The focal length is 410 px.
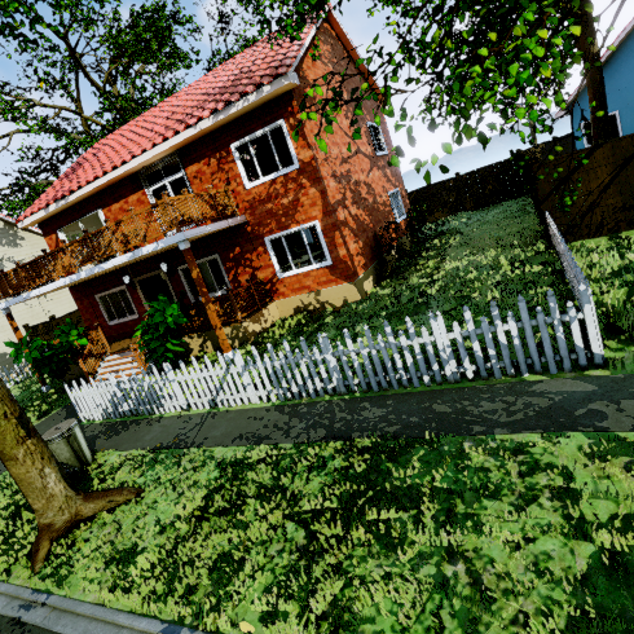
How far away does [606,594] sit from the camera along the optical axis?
3192 millimetres

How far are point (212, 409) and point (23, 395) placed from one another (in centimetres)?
1293

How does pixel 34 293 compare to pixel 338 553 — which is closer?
pixel 338 553

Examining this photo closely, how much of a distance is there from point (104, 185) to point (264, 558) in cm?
1442

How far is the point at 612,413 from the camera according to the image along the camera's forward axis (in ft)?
16.0

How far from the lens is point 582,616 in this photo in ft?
10.0

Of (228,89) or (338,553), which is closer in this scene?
(338,553)

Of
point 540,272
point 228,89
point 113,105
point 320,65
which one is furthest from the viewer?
point 113,105

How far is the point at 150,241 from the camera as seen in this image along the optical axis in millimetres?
15257

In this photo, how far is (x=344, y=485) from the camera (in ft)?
17.3

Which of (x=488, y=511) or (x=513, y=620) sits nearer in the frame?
(x=513, y=620)

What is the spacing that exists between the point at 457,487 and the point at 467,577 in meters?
1.05

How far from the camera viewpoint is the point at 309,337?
1136 centimetres

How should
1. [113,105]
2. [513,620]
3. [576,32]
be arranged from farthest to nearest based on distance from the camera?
[113,105] → [576,32] → [513,620]

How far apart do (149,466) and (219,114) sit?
947cm

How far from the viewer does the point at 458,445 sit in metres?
5.22

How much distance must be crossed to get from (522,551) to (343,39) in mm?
17849

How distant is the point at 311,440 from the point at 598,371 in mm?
4167

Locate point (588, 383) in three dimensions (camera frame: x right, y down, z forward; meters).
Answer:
(3.58, 0.86, 5.53)

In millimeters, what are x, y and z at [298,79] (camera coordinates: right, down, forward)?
(-514, -6502, 11023)

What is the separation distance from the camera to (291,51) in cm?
1144

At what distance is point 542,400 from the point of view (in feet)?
18.0

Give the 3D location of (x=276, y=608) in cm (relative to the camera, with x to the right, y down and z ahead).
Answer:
(-38, 271, 399)
